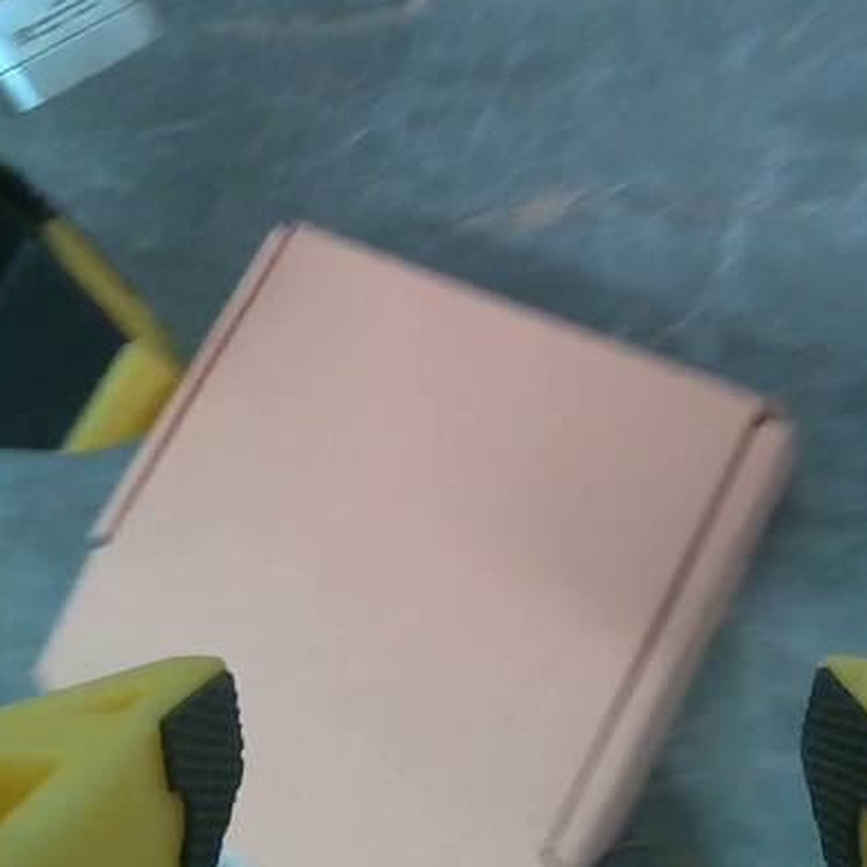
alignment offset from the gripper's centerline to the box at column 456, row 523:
Left: 1.5 centimetres, down: 4.7 centimetres.
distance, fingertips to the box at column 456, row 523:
10.9 centimetres.
